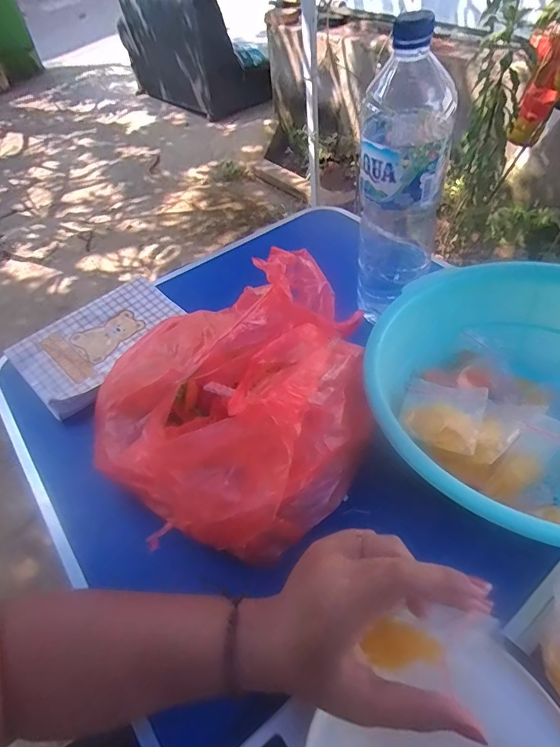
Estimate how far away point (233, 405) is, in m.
0.332
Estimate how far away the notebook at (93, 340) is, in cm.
55.1
